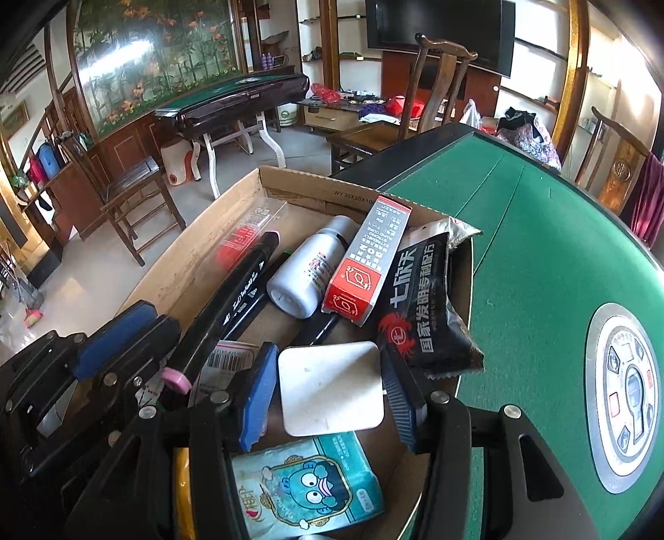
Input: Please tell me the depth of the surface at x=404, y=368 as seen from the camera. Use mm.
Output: Approximately 98 mm.
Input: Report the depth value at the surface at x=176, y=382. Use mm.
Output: The camera is 91 mm from the surface at x=176, y=382.
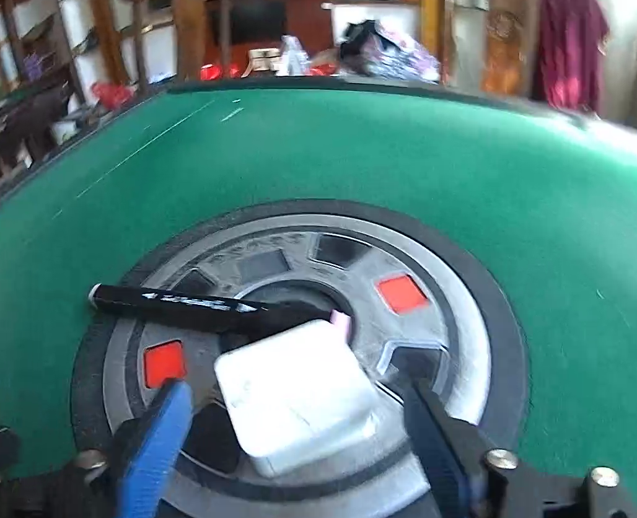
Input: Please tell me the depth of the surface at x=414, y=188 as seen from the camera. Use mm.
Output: Approximately 280 mm.
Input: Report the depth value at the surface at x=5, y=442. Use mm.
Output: The camera is 99 mm from the surface at x=5, y=442.
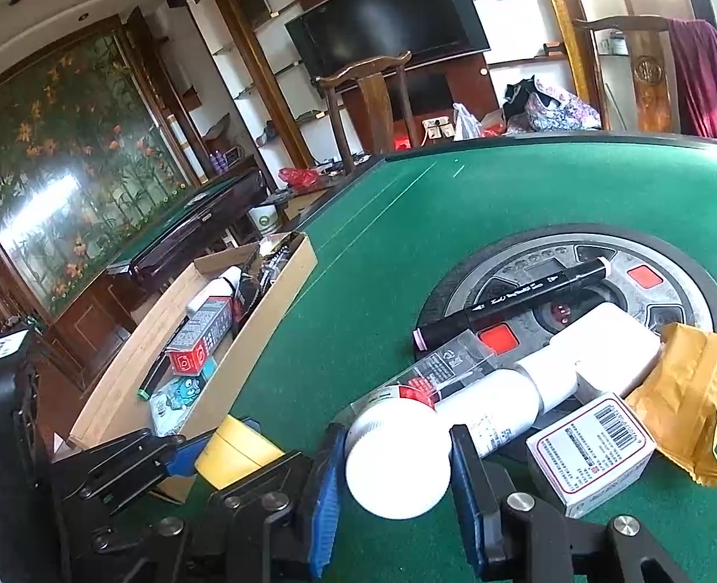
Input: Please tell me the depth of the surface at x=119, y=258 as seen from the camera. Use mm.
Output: Approximately 1861 mm.
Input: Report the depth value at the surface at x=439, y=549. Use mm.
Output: The camera is 130 mm from the surface at x=439, y=549.
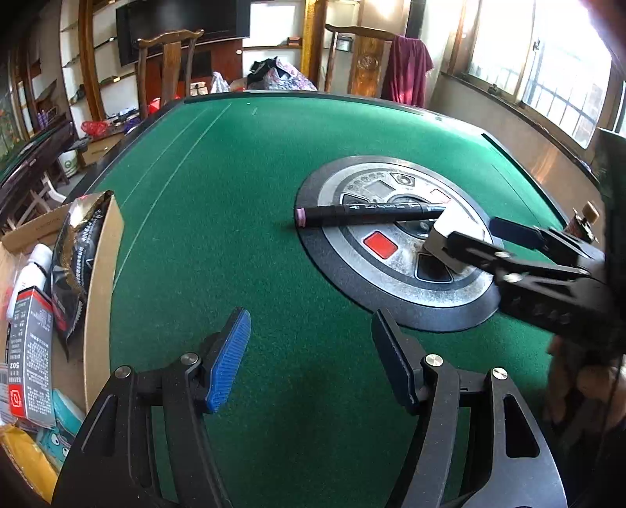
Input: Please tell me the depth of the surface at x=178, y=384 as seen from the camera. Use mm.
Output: Approximately 60 mm.
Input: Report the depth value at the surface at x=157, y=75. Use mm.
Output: The camera is 1419 mm from the surface at x=157, y=75.
